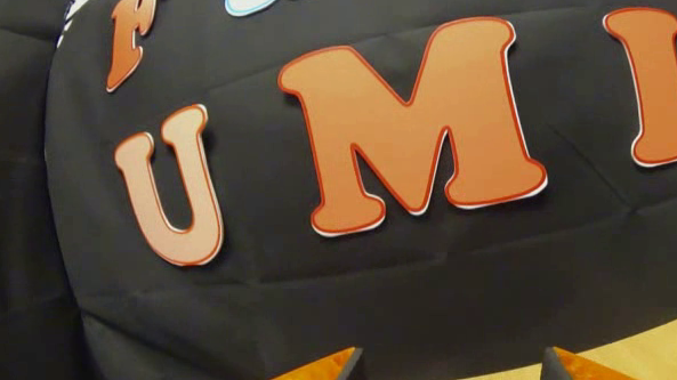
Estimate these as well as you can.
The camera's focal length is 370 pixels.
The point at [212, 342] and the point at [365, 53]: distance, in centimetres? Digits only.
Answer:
77.2
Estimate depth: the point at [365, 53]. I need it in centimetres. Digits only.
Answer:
56.0
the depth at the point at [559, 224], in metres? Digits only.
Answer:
0.516
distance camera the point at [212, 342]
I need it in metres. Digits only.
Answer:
0.772
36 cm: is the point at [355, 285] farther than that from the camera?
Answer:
yep
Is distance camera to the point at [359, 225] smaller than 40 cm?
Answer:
nope
